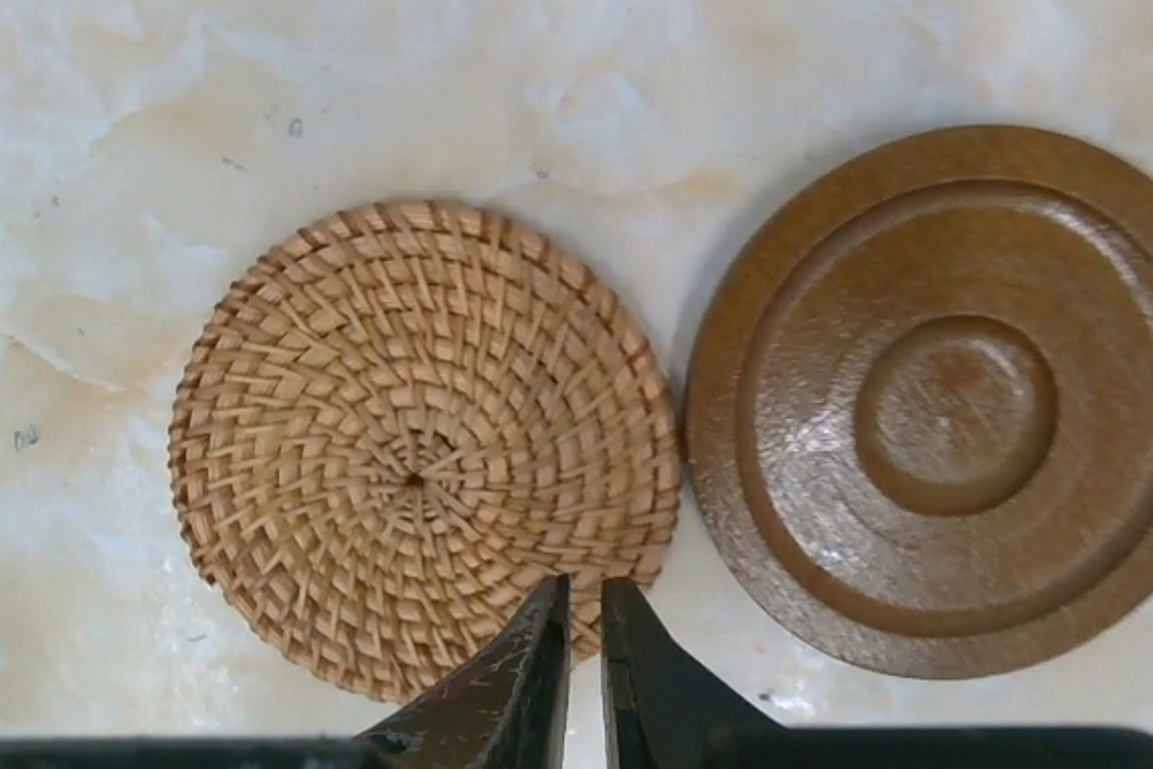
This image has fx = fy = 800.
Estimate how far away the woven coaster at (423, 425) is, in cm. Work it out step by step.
Physical size ≈ 10.6 cm
Edge pixels: (177, 503), (664, 384)
Size in pixels = √((664 - 177)² + (503 - 384)²) = 501 px
Depth = focal length × physical size / size in pixels = 800 × 10.6 / 501 = 16.9 cm
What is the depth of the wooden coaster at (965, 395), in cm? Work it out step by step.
Physical size ≈ 10.9 cm
Edge pixels: (964, 128), (964, 676)
Size in pixels = 676 - 128 = 548 px
Depth = focal length × physical size / size in pixels = 800 × 10.9 / 548 = 15.9 cm
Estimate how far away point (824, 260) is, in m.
0.149
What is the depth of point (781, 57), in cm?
15.1
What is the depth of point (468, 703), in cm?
8.3
